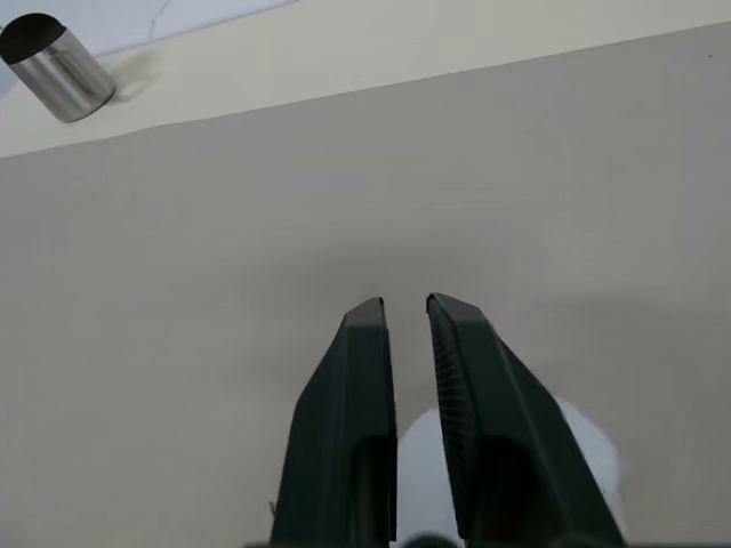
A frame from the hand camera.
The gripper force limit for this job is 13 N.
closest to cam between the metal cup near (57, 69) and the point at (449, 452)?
Looking at the metal cup near (57, 69) and the point at (449, 452), what sits nearer the lens is the point at (449, 452).
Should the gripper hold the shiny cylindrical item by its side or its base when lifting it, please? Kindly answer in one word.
Side
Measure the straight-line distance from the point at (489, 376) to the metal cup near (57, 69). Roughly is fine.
Measured point to point, the point at (489, 376) and the metal cup near (57, 69) are 48cm apart.
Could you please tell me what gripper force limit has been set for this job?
13 N
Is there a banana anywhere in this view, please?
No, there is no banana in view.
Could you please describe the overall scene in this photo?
Two dark gripper fingers reach up from the bottom of the view over a plain grey surface, with a rounded white shape partly hidden behind them. A shiny metal cup stands on a cream-coloured strip at the upper left. The rest of the surface is mostly bare.
